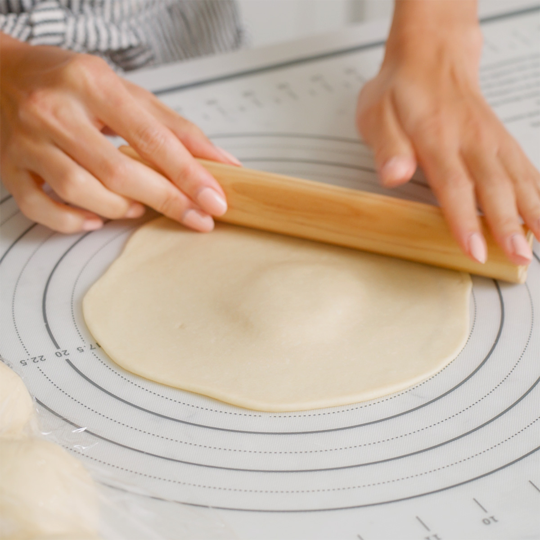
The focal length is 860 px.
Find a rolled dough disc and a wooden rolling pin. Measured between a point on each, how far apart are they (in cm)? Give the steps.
Rolled dough disc: at (274, 317), depth ≈ 36.6 cm
Wooden rolling pin: at (350, 221), depth ≈ 40.2 cm
Offset across the image ≈ 5.6 cm
Depth offset = 40.2 - 36.6 = 3.6 cm
Distance = √(offset across the image² + depth offset²) = √(5.6² + 3.6²) = 6.7 cm
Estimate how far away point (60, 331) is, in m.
0.38
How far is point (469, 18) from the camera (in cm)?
48.7
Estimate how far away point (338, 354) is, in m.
0.36
